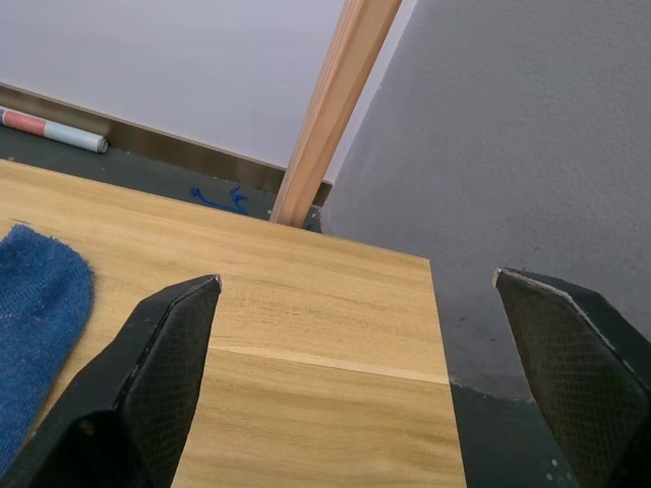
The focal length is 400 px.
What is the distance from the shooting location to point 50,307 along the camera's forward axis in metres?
0.20

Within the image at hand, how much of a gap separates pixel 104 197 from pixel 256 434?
0.18 metres

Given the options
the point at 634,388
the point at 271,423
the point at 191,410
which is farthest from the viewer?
the point at 271,423

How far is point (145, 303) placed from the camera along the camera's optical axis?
7.8 cm

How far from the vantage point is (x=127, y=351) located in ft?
0.21

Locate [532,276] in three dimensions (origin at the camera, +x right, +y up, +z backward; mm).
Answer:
(49, -8, -94)

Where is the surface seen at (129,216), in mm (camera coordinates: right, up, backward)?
(-128, 16, -257)

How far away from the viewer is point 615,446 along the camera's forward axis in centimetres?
6.3

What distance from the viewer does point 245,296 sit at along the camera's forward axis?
239 mm

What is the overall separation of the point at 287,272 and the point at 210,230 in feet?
0.20

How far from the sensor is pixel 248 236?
27.4cm

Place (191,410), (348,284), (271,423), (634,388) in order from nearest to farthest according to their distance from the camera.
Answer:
(634,388) < (191,410) < (271,423) < (348,284)

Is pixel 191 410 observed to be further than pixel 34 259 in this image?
No

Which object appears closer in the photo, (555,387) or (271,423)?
(555,387)

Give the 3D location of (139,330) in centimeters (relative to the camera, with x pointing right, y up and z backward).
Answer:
(-3.3, -1.6, -7.0)

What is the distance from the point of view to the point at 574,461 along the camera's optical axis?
2.87 inches

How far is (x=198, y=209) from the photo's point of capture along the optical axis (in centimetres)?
27.7

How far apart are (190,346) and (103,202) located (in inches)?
8.49

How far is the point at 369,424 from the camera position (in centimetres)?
20.9

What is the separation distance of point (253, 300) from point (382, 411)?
0.316ft

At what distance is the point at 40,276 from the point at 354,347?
0.577 feet

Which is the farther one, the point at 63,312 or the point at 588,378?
the point at 63,312
